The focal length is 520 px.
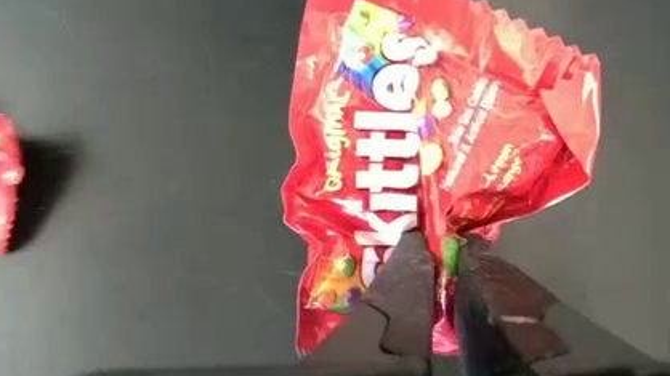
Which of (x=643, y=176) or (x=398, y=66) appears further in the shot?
(x=643, y=176)

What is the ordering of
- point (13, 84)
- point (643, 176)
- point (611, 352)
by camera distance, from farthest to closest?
point (13, 84) > point (643, 176) > point (611, 352)

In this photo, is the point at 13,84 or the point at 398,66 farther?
the point at 13,84

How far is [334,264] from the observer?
0.364ft

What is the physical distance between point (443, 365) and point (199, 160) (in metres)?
0.124

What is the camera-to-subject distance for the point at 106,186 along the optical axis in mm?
223

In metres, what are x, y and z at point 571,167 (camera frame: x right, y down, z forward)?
(0.048, -0.004, 0.101)

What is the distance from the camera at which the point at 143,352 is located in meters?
0.213

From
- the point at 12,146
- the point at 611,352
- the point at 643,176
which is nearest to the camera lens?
the point at 611,352

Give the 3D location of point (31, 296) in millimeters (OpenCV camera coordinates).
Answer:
(-122, 44, 224)

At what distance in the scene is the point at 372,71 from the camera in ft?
0.357

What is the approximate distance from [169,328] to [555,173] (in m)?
0.165

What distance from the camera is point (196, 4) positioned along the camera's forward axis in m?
0.223

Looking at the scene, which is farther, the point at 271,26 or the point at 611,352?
the point at 271,26

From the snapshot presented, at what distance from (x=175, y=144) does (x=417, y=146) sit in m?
0.140

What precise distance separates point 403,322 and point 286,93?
15.7 centimetres

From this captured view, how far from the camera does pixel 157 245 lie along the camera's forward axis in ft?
0.709

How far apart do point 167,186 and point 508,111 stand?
6.06 inches

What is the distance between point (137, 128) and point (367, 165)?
0.478ft

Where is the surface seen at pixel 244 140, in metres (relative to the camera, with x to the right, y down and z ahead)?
(-0.036, -0.019, 0.213)

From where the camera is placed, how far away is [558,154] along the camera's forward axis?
0.103m

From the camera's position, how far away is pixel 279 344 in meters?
0.203

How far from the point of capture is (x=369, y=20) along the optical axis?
0.110 m
